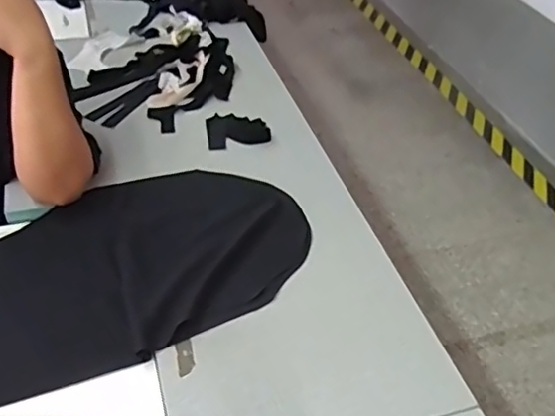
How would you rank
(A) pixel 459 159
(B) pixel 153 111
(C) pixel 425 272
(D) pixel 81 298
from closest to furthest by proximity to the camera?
(D) pixel 81 298
(B) pixel 153 111
(C) pixel 425 272
(A) pixel 459 159

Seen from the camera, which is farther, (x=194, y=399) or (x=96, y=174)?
(x=96, y=174)

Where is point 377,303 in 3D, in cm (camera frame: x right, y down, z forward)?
(15.6, 14.8, 90.3)

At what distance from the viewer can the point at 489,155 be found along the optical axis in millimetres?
2444

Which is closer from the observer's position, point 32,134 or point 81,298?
point 81,298

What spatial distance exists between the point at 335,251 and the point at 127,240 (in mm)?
337

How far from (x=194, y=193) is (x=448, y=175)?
1496 mm

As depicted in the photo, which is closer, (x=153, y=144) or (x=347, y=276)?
(x=347, y=276)

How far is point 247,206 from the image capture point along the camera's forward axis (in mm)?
1039

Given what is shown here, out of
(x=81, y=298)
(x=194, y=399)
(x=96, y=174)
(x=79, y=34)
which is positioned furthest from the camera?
(x=79, y=34)

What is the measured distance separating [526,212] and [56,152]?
5.730ft

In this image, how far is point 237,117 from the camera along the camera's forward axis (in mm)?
1253

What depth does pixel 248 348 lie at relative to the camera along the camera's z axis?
82.3 centimetres

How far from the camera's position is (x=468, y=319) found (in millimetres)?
1799

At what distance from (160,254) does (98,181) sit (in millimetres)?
227

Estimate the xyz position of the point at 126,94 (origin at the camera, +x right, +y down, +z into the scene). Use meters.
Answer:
(-0.320, -0.238, 1.290)

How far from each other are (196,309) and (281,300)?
0.428ft

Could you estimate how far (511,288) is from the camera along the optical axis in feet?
6.20

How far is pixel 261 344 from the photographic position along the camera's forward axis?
83.0 cm

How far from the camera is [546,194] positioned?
7.448 ft

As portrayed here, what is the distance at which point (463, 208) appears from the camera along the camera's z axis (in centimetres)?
216.9

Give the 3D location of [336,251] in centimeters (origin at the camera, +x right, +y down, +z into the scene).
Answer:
(9.7, 7.3, 97.1)

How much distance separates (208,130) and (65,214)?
33.9 centimetres
